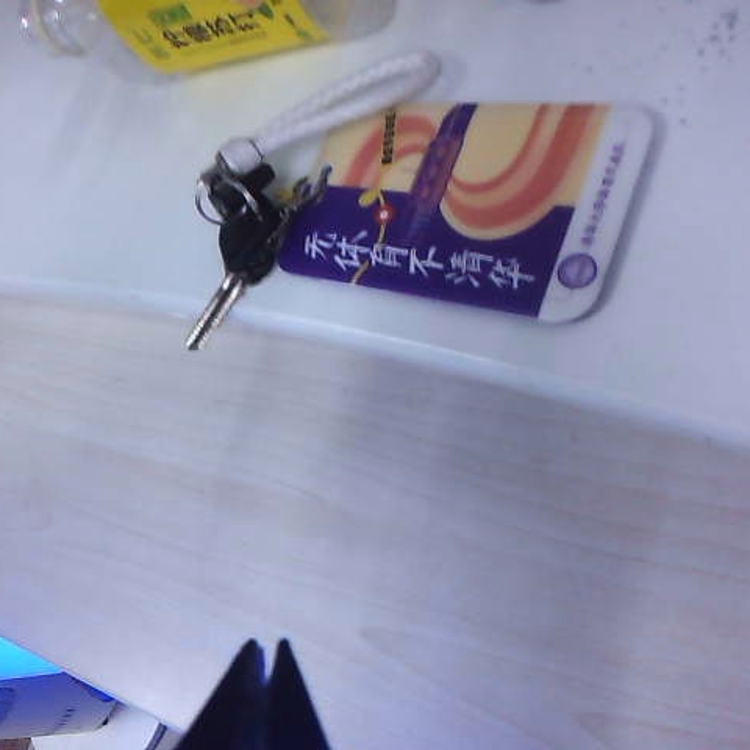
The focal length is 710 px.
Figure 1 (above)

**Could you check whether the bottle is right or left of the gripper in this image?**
Left

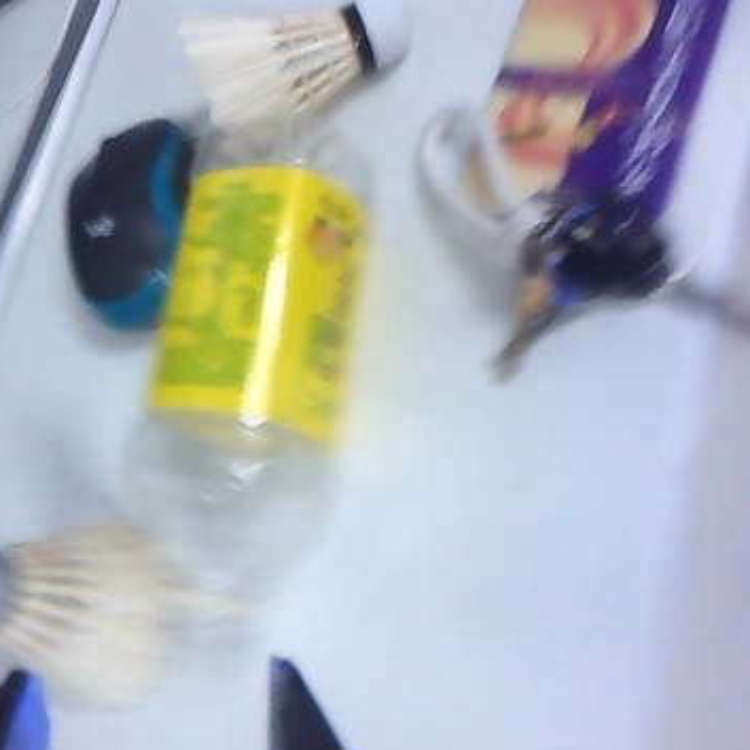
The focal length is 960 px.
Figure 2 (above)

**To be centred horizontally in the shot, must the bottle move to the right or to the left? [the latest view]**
Right

